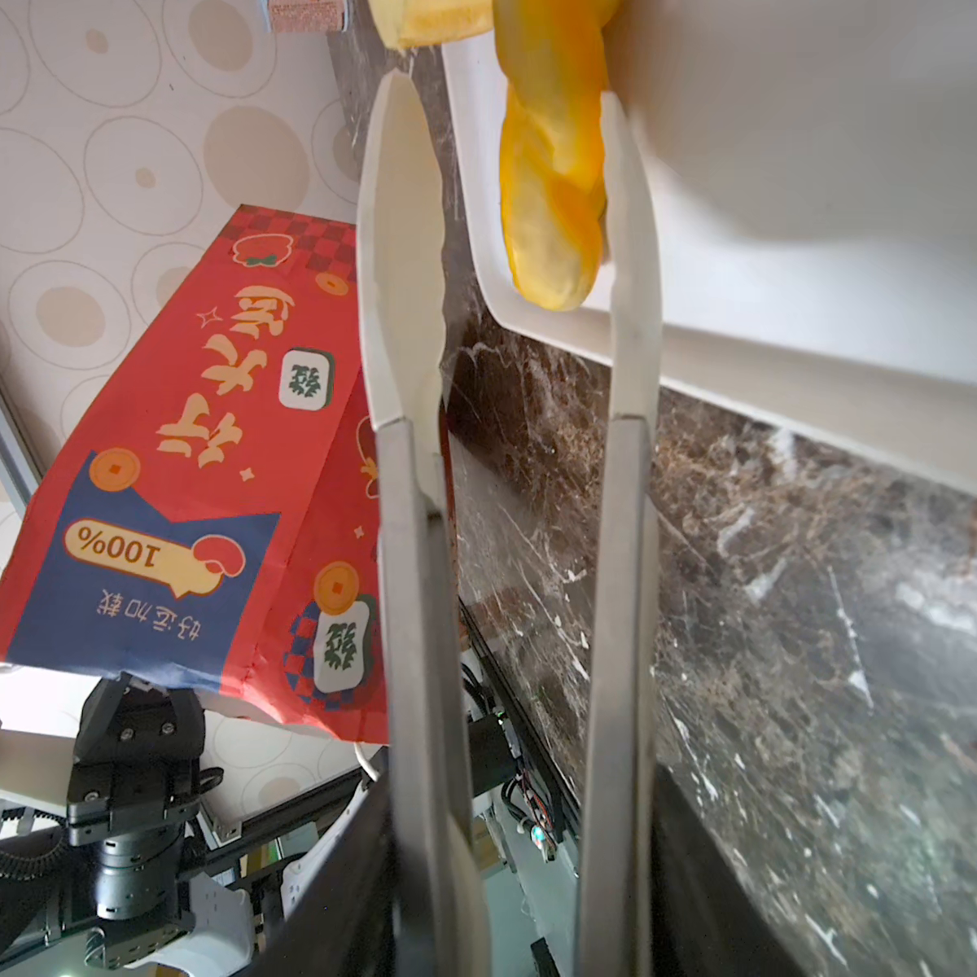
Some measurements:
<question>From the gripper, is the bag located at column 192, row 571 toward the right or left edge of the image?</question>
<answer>Left.</answer>
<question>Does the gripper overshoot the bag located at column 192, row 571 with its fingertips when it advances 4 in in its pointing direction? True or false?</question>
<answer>False.</answer>
